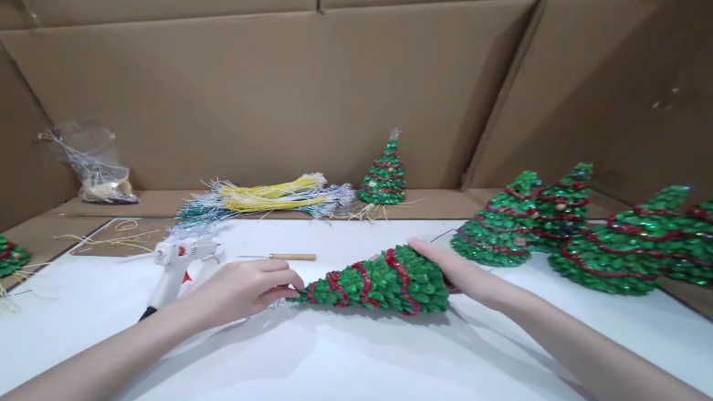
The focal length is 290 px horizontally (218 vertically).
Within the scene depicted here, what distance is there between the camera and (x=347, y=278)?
31.9 centimetres

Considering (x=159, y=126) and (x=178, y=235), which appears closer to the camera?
(x=178, y=235)

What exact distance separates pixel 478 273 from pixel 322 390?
0.198 meters

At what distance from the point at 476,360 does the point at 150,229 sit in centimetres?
53.2

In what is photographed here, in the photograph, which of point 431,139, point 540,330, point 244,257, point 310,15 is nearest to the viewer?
point 540,330

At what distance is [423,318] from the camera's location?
0.346 m

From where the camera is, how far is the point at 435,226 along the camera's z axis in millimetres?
579

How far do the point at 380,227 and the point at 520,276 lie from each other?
0.699 ft

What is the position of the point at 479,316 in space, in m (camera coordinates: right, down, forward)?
(0.135, 0.179, 0.363)

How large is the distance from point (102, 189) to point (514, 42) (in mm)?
874

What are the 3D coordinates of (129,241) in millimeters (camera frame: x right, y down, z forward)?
(-394, 93, 415)

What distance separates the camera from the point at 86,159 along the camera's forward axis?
54.4cm

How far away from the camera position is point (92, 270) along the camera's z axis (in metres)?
0.325

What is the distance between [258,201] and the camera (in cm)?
53.9

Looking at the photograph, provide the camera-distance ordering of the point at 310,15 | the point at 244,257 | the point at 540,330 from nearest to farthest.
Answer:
the point at 540,330 < the point at 244,257 < the point at 310,15

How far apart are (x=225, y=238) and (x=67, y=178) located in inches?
19.65

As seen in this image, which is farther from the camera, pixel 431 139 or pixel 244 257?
pixel 431 139

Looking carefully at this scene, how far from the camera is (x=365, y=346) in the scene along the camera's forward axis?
0.965 ft

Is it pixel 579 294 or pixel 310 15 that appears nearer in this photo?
pixel 579 294

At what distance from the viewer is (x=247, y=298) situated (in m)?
0.245

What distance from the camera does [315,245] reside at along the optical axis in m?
0.470

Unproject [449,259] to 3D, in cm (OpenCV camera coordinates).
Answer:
(8.5, 7.7, 30.3)

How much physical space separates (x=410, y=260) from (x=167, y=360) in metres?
0.284
